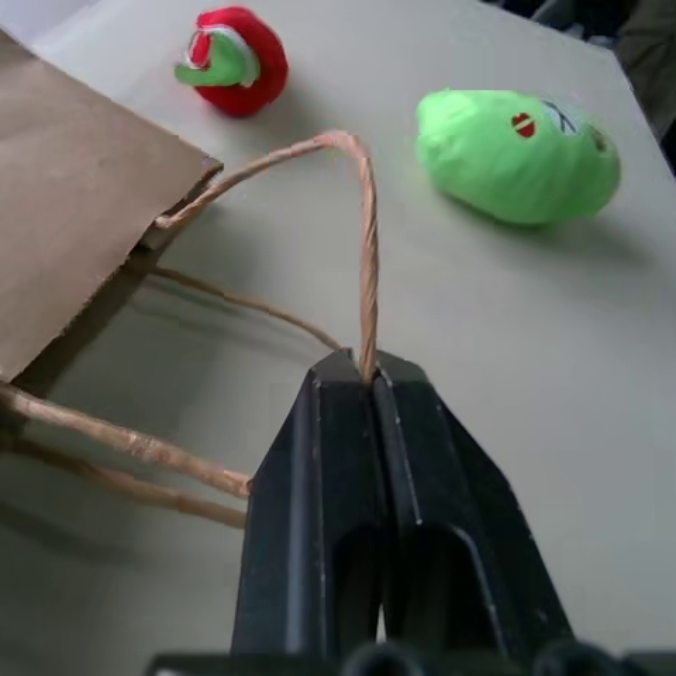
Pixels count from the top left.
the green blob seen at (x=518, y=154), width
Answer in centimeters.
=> 5.9 cm
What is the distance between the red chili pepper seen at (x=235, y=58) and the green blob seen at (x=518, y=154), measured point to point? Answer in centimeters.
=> 12.8 cm
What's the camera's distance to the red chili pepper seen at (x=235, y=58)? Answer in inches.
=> 9.4 in
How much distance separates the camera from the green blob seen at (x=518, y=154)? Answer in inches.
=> 9.4 in
